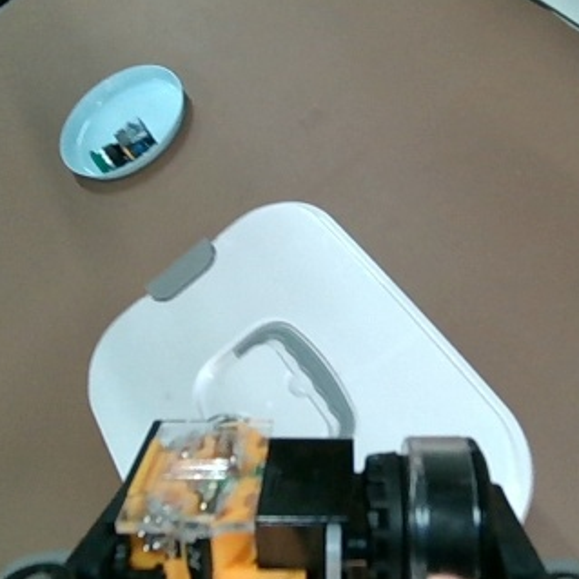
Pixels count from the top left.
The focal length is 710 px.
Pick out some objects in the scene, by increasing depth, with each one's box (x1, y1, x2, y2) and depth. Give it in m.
1. small electronic component: [91, 118, 156, 172], 0.906 m
2. light blue plate: [60, 65, 185, 180], 0.939 m

